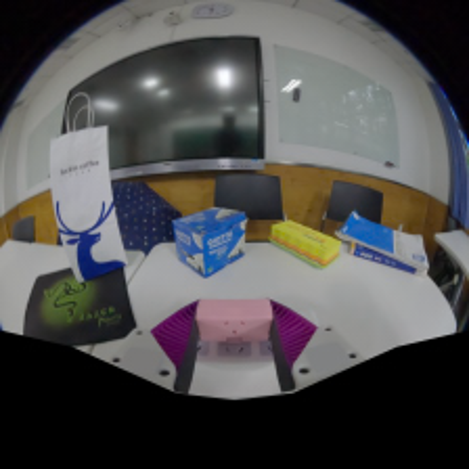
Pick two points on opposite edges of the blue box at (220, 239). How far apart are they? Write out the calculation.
Actual size ~ 13.6 cm
Edges: (176, 247), (244, 236)
Size in the image = sqrt((244 - 176)**2 + (247 - 236)**2) = 69 px
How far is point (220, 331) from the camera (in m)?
0.13
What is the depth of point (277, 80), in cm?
100.2
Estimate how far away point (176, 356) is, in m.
0.08
